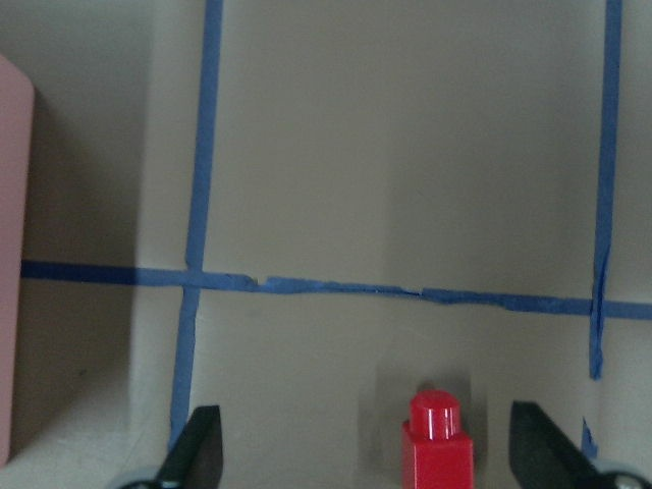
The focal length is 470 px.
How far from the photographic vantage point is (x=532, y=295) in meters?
0.276

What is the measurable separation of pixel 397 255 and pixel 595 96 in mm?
151

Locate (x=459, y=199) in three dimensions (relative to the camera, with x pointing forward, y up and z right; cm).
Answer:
(27.5, 2.6, 7.6)

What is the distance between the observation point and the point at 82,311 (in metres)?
0.264

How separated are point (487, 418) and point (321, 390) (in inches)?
3.84

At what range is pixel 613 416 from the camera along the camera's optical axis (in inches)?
10.90

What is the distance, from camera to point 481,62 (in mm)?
277

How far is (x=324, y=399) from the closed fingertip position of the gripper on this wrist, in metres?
0.115

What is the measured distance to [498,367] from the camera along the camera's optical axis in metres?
0.275

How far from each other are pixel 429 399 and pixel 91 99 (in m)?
0.251

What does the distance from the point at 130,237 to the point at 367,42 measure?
17.5 centimetres

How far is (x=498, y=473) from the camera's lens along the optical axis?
0.274 metres

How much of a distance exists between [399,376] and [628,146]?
19.2 centimetres

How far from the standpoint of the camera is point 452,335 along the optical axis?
0.274m

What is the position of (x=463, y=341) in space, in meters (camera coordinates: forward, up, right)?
(0.274, -0.056, 0.078)

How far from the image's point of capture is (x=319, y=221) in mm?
271

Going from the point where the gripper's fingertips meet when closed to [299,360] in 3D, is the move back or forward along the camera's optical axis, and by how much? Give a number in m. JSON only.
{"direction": "forward", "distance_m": 0.109}

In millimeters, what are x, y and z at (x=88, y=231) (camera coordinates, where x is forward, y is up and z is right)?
(265, 7, -134)

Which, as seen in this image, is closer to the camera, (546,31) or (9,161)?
(9,161)

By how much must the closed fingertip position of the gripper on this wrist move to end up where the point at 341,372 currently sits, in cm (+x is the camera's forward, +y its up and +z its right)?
(11.0, -1.5, -0.4)

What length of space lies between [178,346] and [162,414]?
3.8 centimetres

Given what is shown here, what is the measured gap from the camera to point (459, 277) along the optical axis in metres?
0.274

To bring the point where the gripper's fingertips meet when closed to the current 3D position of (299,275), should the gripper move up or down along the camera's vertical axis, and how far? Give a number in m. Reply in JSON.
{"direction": "up", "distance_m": 0.040}

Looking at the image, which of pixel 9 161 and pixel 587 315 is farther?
pixel 587 315
